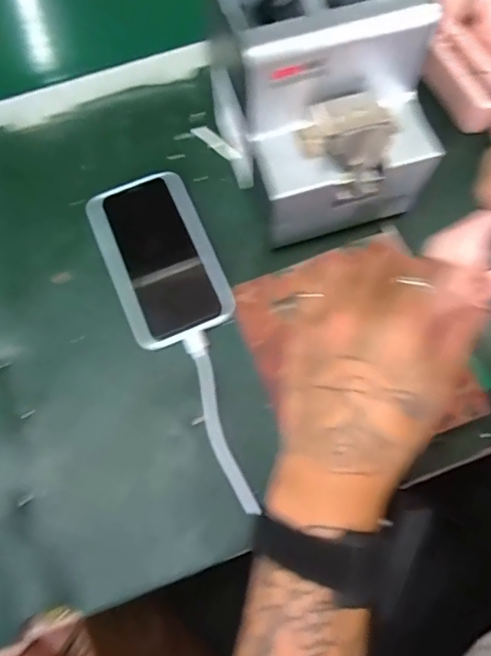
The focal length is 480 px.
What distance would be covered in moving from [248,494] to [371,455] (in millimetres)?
113

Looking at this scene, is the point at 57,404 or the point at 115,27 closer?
the point at 57,404

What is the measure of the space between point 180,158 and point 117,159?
55mm

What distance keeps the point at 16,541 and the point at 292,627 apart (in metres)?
0.199

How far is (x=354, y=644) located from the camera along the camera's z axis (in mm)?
241

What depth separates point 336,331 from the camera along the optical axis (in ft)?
0.865

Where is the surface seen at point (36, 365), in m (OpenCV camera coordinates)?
(-0.160, 0.028, 0.371)

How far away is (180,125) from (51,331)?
21.6 centimetres

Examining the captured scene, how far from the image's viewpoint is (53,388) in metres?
0.367

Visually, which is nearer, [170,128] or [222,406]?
[222,406]

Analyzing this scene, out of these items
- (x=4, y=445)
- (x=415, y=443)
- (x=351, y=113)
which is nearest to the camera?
(x=415, y=443)

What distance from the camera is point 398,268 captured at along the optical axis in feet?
0.955

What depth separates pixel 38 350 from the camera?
1.231 ft

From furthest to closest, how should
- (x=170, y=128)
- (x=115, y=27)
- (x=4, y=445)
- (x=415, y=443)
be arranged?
(x=115, y=27) → (x=170, y=128) → (x=4, y=445) → (x=415, y=443)

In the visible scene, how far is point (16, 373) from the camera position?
0.367m

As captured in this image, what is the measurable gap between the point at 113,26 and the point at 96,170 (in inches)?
17.57

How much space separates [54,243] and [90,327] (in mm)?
80

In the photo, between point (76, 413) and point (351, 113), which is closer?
point (351, 113)

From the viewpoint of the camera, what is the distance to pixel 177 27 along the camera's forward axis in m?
0.762

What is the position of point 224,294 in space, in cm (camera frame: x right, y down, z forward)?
(-1.6, -2.6, 37.7)

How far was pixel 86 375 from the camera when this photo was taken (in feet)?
1.225

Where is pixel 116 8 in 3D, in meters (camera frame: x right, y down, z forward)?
(-0.191, -0.475, 0.701)

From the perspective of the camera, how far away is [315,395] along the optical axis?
0.867 ft
